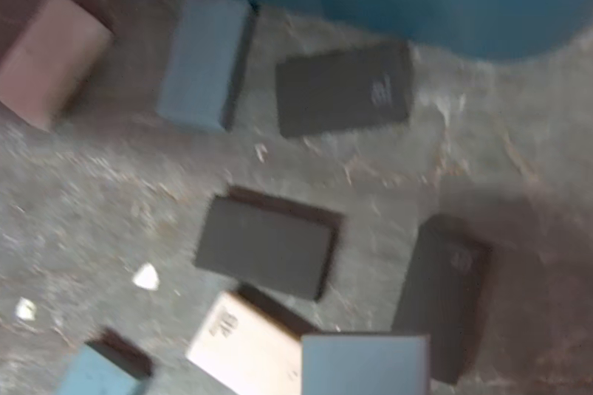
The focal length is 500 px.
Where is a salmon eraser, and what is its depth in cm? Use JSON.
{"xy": [48, 63], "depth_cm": 18.5}
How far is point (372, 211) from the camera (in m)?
0.17
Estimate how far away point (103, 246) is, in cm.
18.5
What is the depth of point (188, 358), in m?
0.17
